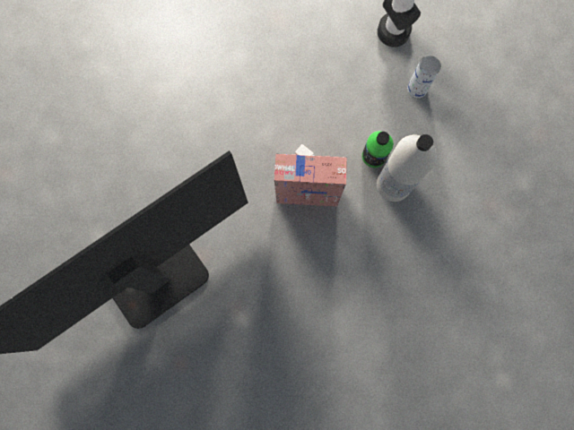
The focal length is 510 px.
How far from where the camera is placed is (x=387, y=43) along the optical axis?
135.5 cm

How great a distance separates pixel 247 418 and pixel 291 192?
0.530m

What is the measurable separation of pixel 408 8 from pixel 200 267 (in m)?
0.805

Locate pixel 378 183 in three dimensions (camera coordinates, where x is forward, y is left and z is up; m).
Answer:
(1.252, -0.227, 0.079)

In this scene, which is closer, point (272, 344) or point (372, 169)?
point (272, 344)

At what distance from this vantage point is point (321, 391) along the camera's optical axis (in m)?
1.180

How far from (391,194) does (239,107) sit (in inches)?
17.92

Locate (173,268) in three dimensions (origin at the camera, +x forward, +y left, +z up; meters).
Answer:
(1.234, 0.273, -0.129)

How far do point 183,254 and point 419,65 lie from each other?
0.729 metres

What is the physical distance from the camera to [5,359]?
120.1 cm

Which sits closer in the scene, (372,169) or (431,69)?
(431,69)

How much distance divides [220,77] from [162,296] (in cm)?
58.5

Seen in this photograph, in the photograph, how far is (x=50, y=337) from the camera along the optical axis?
43.09 inches

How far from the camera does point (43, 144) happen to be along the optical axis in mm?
1313

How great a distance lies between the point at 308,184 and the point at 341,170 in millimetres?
76

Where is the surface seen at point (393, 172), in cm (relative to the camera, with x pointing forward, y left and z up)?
(110.6, -23.2, 9.3)

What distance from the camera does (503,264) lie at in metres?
1.240

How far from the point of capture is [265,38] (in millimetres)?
1375

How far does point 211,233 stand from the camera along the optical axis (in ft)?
4.139

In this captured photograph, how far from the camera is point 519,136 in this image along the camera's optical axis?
131.1cm
